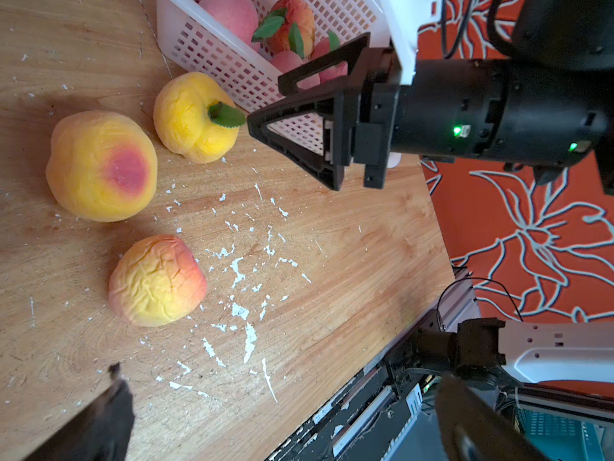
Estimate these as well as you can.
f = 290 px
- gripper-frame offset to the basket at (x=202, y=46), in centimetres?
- 7 centimetres to the left; 11 centimetres up; 27 centimetres forward
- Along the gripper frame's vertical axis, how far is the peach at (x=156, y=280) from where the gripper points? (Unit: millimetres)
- 40 millimetres down
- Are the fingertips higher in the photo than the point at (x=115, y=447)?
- yes
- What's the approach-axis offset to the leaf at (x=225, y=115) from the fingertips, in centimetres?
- 22 centimetres
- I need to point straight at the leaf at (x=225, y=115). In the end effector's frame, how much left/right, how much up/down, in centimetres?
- 4 centimetres to the left; 6 centimetres up
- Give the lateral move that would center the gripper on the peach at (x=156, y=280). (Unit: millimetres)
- 87 millimetres to the left
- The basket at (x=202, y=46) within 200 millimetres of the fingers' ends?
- no
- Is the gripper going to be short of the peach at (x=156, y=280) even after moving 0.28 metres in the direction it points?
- no
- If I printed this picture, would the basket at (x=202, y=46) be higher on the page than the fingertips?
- yes
